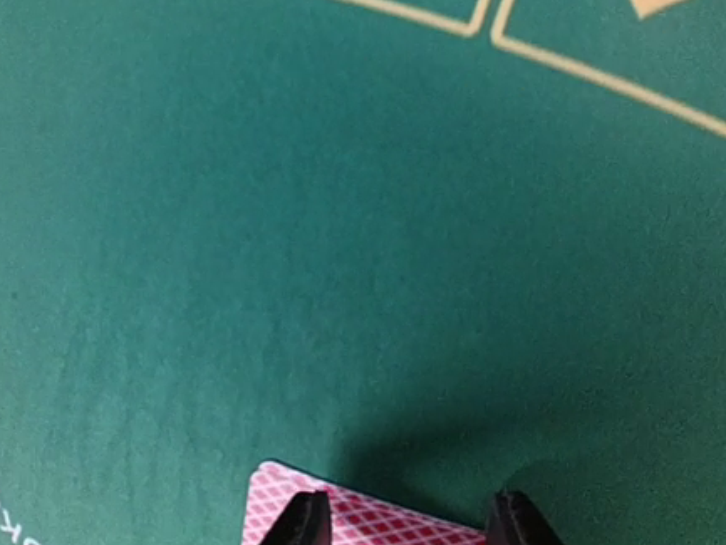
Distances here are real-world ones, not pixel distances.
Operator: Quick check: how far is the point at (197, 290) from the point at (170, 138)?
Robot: Estimated: 28 mm.
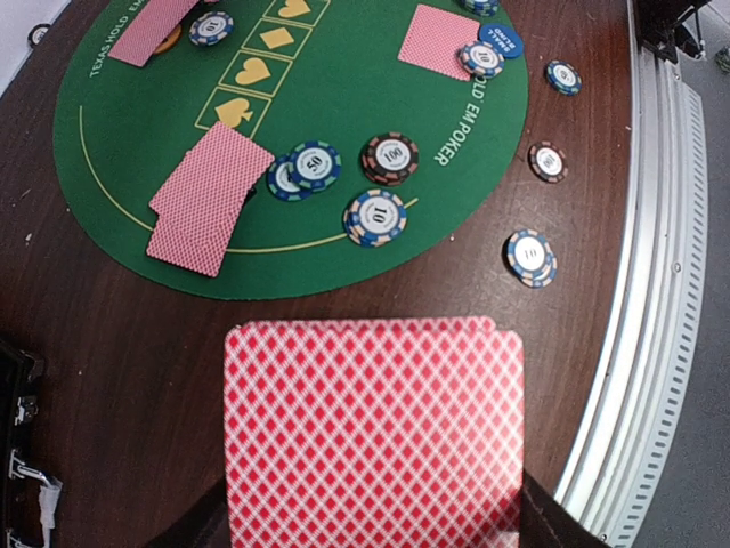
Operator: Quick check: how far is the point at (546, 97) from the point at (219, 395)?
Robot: Estimated: 392 mm.
